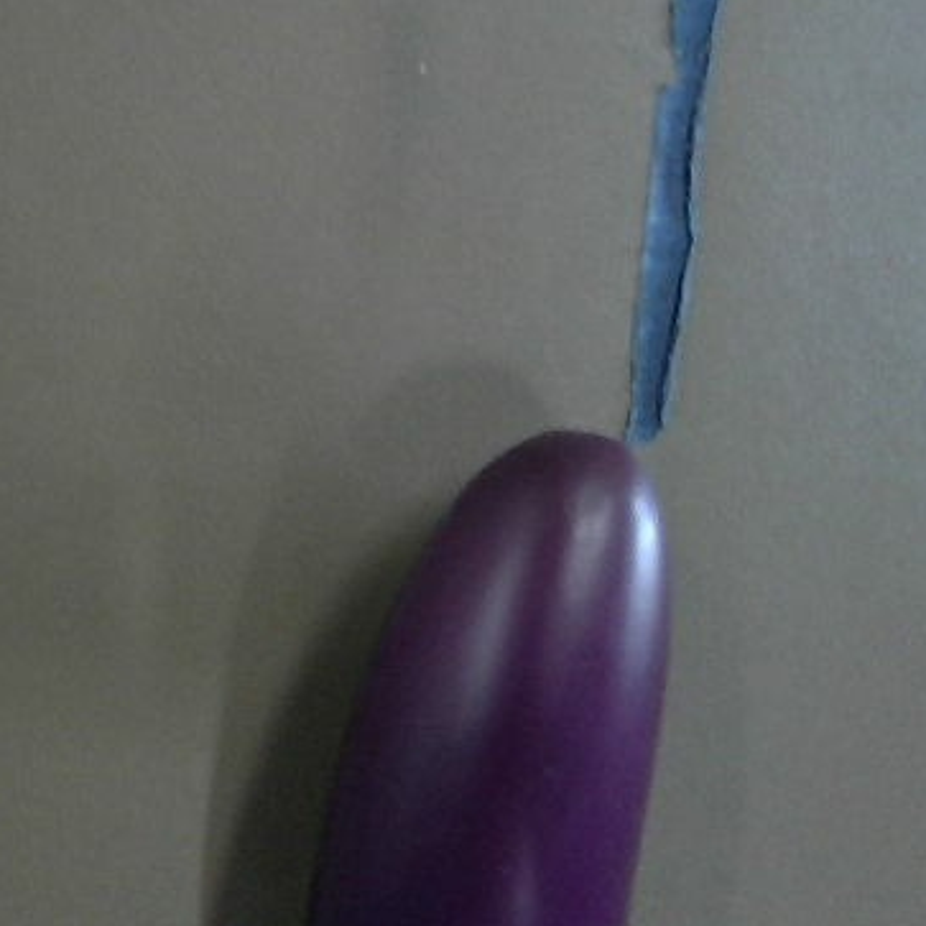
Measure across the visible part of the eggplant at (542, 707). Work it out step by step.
True size ≈ 3.9 cm
Edge pixels: (368, 678), (657, 727)
Apparent size = √((657 − 368)² + (727 − 678)²) = 293 px
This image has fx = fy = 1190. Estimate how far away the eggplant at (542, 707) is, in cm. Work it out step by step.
Distance = focal length × true size / apparent size = 1190 × 3.9 / 293 = 15.8 cm
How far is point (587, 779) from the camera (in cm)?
14.9
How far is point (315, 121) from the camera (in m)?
0.178
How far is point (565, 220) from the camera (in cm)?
18.8
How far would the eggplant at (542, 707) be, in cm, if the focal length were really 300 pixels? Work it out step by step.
Distance = focal length × true size / apparent size = 300 × 3.9 / 293 = 4.0 cm
